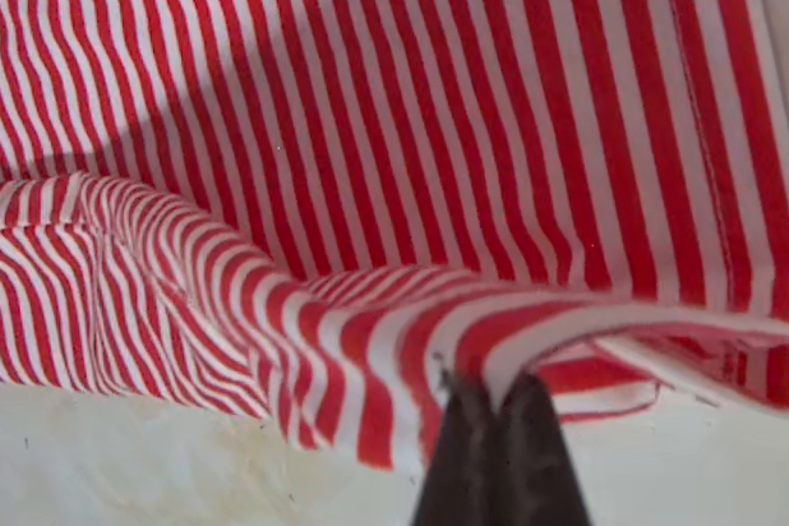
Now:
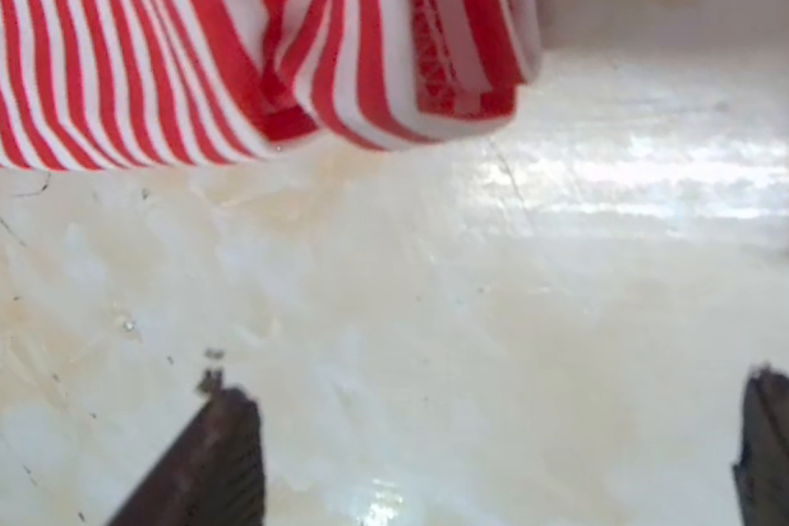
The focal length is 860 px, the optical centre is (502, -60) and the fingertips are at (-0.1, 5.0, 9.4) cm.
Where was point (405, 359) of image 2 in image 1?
[641, 481]
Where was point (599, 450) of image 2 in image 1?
out of view
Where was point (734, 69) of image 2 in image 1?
out of view
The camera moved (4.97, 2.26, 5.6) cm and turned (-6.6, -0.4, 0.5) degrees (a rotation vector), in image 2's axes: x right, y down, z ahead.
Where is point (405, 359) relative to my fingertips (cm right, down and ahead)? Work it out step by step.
Match in image 1: (641, 481)
Lens distortion: small
Corrected for the turn = (641, 481) rotated by (6.6, 0.4, -0.5) degrees = (642, 351)
Parallax in x = 642 - 405 = 237 px
Pixels from centre = 642 - 502 = 140 px
Depth = (focal length * move right - pixels from centre * move ahead) / parallax = (860 * 4.97 - 140 * 5.6) / 237 = (4274.2 - 784) / 237 = 3490.2 / 237 = 14.7 cm
Right of the camera ≈ -1.7 cm
Down from the camera ≈ 6.7 cm
From the fingertips = (right, down, depth) - fingertips = (-1.7, 6.7, 14.7) - (-0.1, 5.0, 9.4) = (-1.6, 1.7, 5.3) cm
If I closed now, would that point be between the fingertips? no
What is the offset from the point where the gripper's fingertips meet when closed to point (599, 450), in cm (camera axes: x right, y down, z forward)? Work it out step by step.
Match in image 1: out of view, so can't triangulate
Estimated depth ≈ 13.6 cm
Right of the camera ≈ 1.5 cm
Down from the camera ≈ 7.6 cm
From the fingertips = (right, down, depth) - fingertips = (1.5, 7.6, 13.6) - (-0.1, 5.0, 9.4) = (1.6, 2.6, 4.2) cm
If I closed now, would that point be between the fingertips? no
